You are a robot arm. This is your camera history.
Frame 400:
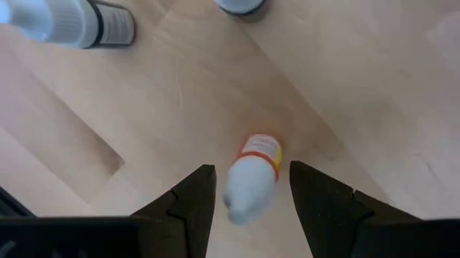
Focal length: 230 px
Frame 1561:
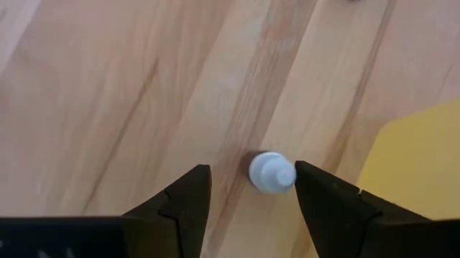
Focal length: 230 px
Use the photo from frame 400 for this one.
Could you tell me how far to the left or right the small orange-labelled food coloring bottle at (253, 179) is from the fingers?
left: 0.1 inches
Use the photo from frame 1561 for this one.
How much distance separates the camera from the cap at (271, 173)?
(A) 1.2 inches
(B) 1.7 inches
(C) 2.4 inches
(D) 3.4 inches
D
